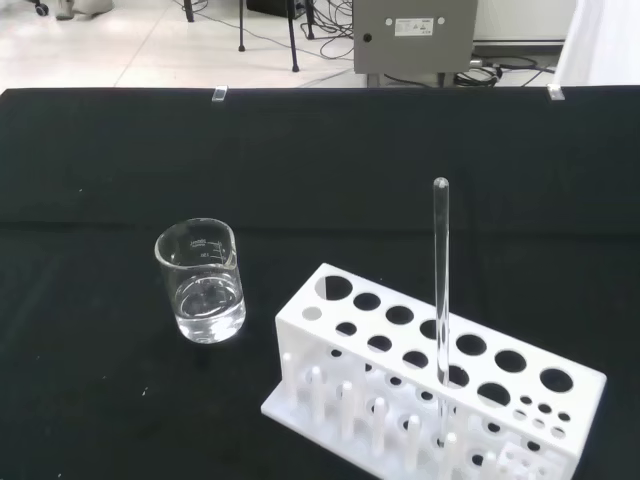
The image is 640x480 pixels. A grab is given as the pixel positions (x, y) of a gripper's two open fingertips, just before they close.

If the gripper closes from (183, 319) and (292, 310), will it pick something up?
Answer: No

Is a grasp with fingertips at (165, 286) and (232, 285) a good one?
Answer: No

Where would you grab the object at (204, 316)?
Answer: [[148, 277], [248, 255]]

